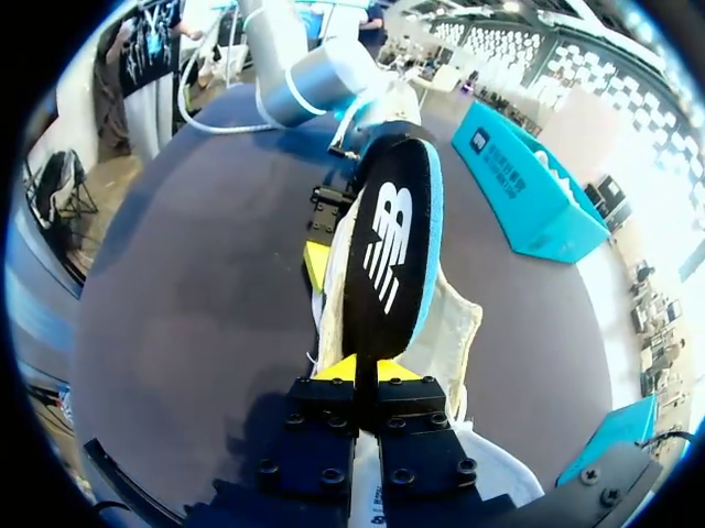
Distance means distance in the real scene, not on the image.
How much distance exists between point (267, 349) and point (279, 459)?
0.464 feet

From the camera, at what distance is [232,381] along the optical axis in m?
0.15

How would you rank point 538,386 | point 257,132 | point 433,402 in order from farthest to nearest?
point 257,132, point 538,386, point 433,402

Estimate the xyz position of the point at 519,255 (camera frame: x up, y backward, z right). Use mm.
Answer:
(26, -348, 268)

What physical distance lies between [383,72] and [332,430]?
0.40m

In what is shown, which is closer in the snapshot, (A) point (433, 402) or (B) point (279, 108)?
(A) point (433, 402)

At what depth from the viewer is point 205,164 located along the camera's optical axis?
0.26 meters

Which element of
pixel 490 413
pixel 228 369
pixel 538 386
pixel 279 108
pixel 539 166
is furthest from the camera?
pixel 539 166

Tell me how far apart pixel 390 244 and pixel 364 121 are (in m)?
0.22

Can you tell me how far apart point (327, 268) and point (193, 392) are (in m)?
0.16

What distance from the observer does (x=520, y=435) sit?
0.18 m

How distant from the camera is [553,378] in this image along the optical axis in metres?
0.24

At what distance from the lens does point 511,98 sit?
4229 millimetres

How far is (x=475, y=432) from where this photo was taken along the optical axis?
17.8 centimetres

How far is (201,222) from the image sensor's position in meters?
0.21

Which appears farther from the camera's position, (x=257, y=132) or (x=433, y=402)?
(x=257, y=132)

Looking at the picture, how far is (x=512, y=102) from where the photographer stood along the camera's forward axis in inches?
169.60

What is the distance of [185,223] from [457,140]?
0.60 metres

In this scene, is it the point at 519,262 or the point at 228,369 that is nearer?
the point at 228,369

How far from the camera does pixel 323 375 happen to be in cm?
9.3

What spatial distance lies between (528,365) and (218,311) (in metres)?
0.37

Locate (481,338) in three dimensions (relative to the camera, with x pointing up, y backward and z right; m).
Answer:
(-0.080, -0.240, 0.133)

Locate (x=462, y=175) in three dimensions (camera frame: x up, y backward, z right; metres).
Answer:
(0.200, -0.431, 0.198)
